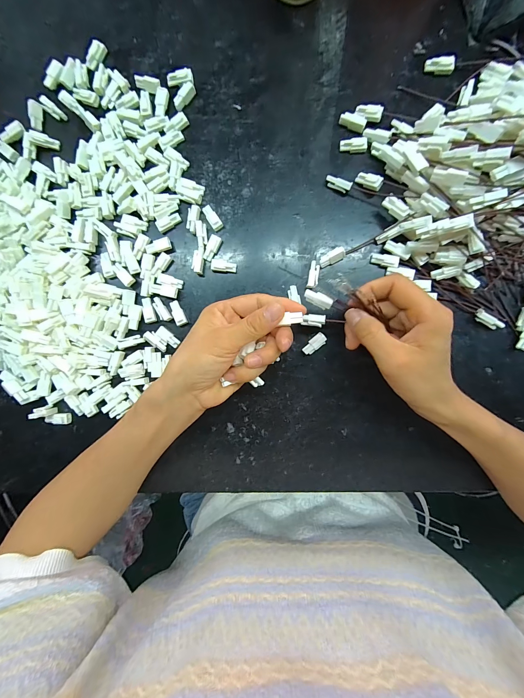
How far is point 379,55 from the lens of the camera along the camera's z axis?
0.271 m

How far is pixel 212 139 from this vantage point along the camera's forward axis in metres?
0.280

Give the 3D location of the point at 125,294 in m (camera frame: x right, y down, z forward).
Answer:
(-0.137, -0.055, 0.279)

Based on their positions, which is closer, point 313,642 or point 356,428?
point 313,642

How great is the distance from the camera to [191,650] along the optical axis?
0.174 metres

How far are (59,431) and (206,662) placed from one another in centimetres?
24.2

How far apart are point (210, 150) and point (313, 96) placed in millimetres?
114

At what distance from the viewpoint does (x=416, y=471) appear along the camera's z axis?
28.0 cm

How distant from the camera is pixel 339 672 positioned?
0.159 metres

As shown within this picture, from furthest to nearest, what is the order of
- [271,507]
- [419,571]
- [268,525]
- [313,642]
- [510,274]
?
[271,507]
[268,525]
[510,274]
[419,571]
[313,642]

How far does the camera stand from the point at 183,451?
290 mm

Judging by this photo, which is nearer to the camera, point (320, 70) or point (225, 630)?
point (225, 630)

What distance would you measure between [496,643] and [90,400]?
14.47 inches

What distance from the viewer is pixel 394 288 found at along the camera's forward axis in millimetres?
214

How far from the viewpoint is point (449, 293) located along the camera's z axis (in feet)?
0.892

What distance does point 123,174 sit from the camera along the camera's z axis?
10.93 inches

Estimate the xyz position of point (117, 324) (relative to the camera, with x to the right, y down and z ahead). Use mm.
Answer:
(-144, -24, 276)

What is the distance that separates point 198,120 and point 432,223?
0.248m

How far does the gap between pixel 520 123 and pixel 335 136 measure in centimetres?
14.5

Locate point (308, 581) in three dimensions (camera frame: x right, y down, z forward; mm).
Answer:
(36, 179, 212)

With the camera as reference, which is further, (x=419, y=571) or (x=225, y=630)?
(x=419, y=571)

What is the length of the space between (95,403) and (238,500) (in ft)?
0.718

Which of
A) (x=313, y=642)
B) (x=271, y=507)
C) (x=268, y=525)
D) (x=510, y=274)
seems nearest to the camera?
(x=313, y=642)
